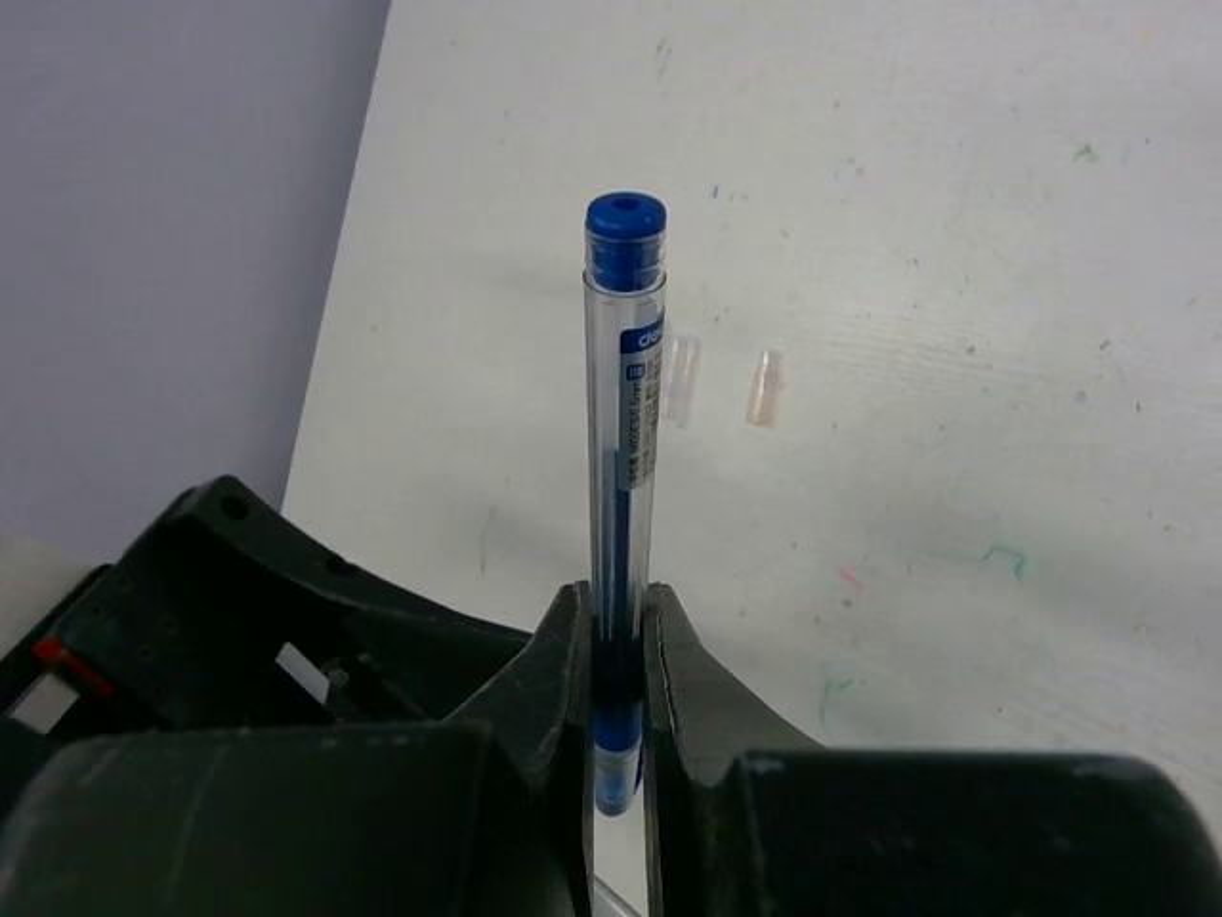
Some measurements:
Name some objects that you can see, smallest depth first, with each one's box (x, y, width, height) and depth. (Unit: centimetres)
1. clear plastic tube: [747, 350, 36, 76], 34.0 cm
2. clear plastic tube: [663, 331, 38, 99], 37.3 cm

